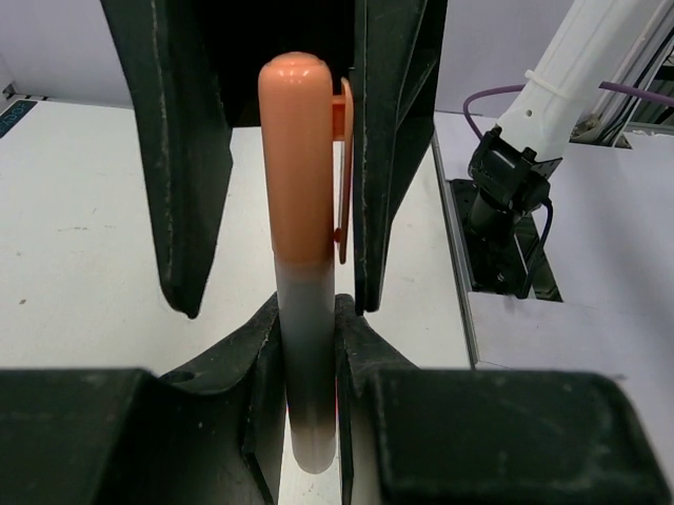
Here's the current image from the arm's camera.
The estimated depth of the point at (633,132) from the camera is 77.0 centimetres.
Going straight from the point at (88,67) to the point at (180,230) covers 78.3 centimetres.
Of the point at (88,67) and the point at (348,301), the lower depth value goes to the point at (348,301).
